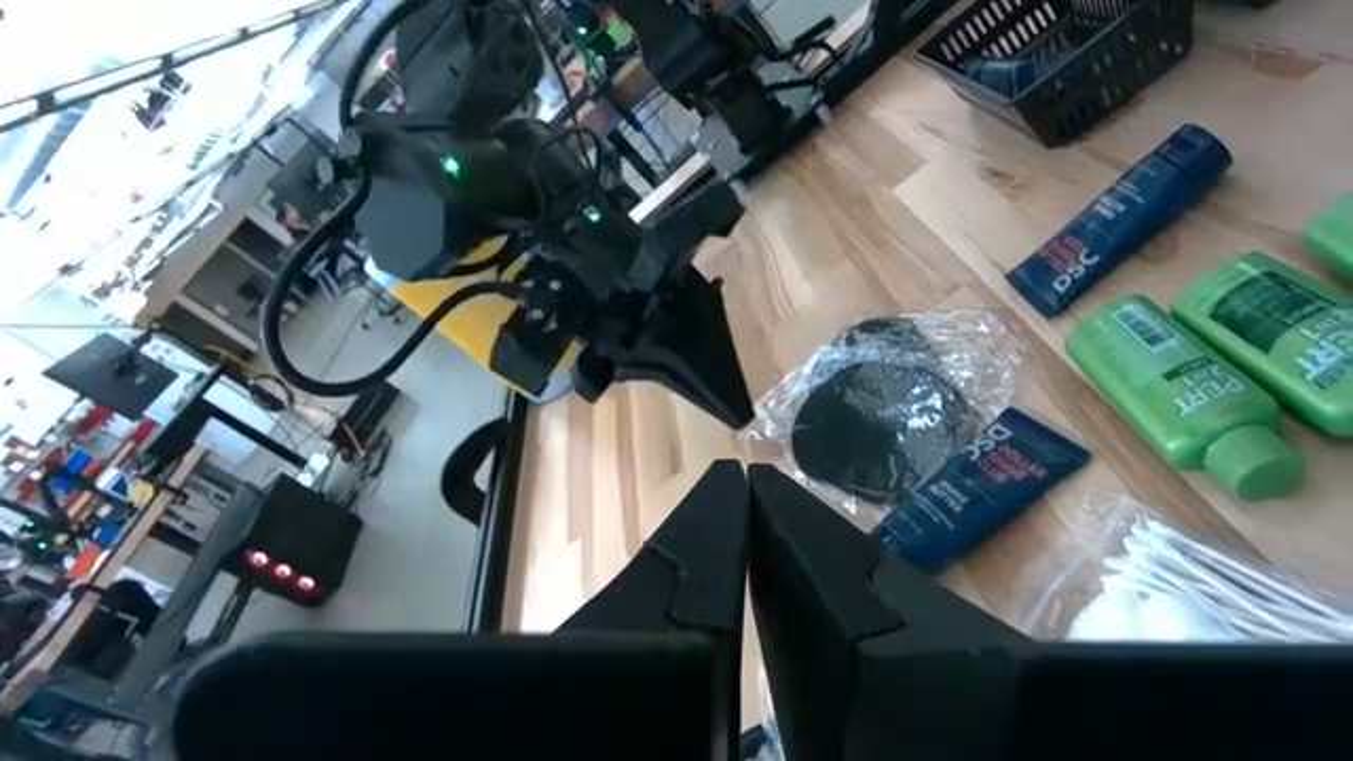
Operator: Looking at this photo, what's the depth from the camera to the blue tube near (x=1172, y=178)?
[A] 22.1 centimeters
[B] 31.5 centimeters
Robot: B
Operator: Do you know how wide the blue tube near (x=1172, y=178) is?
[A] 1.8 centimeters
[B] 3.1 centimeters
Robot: B
